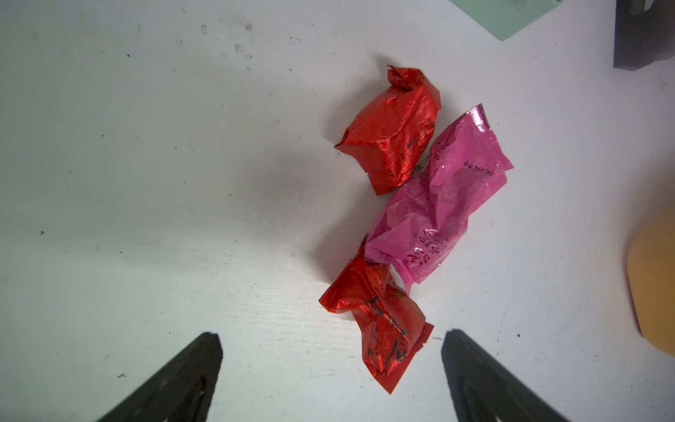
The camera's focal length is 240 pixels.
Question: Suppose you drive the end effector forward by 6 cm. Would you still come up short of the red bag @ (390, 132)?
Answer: Yes

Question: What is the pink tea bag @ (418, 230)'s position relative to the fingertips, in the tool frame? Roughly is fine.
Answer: 5 cm right / 1 cm up / 6 cm forward

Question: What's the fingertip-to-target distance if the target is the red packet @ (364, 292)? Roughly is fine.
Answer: 5 cm

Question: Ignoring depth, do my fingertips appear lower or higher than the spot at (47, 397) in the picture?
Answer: Higher

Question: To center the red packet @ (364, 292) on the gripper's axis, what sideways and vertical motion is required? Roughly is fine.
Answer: 2 cm right / 2 cm down

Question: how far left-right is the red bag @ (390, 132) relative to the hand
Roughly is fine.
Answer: 3 cm right

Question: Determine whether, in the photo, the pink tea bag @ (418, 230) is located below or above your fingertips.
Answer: Above

